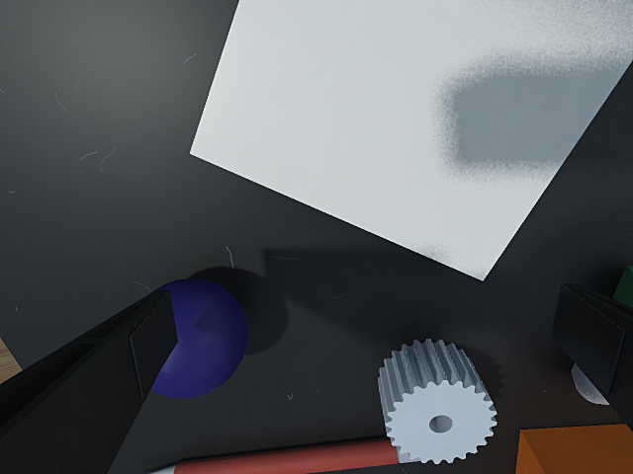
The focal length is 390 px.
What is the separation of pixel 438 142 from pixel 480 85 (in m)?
0.019

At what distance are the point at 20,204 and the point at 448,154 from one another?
0.150 metres

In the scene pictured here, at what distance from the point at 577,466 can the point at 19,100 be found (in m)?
0.242

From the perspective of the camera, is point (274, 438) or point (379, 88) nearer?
point (379, 88)

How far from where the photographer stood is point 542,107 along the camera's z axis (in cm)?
11.6

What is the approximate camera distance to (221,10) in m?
0.117

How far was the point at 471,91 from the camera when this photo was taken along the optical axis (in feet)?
0.376

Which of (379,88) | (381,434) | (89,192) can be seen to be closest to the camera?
(379,88)

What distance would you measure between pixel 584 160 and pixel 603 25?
4.1cm

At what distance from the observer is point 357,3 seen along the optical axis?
0.352 ft

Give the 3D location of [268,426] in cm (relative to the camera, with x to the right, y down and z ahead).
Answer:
(-2.2, 8.5, 17.6)

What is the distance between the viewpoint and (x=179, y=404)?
172mm

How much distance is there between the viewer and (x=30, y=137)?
13.2cm

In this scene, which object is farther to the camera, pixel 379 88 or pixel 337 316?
pixel 337 316

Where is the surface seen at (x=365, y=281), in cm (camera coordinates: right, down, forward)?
(1.9, 1.7, 14.9)

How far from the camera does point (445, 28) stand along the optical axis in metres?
0.109

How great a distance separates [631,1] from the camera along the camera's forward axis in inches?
4.15
